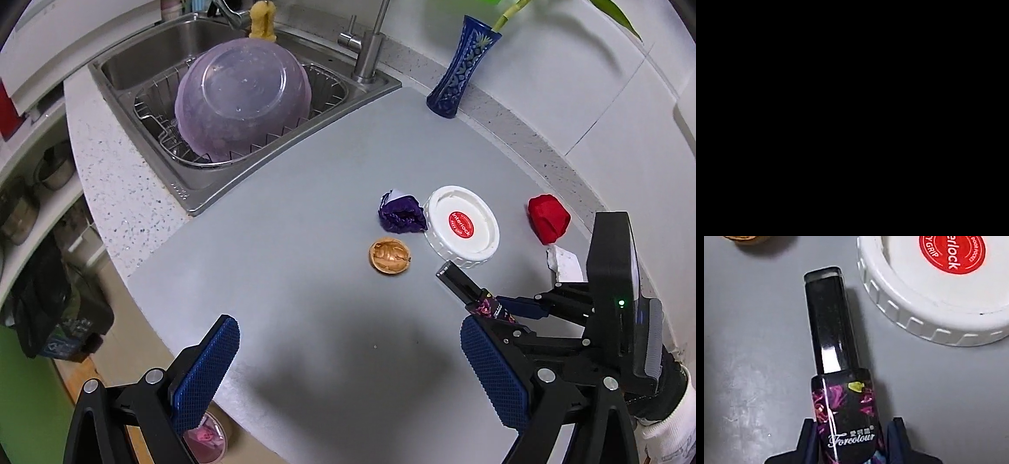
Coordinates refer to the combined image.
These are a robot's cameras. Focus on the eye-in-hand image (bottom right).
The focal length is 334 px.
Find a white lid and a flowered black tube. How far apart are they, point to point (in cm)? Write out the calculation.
White lid: at (954, 263), depth ≈ 14.5 cm
Flowered black tube: at (856, 425), depth ≈ 11.3 cm
Offset in the image plane ≈ 8.0 cm
Depth offset = 14.5 - 11.3 = 3.2 cm
Total distance = √(offset in the image plane² + depth offset²) = √(8.0² + 3.2²) = 8.6 cm
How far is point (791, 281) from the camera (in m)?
0.154
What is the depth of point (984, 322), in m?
0.128
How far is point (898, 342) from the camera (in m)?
0.144
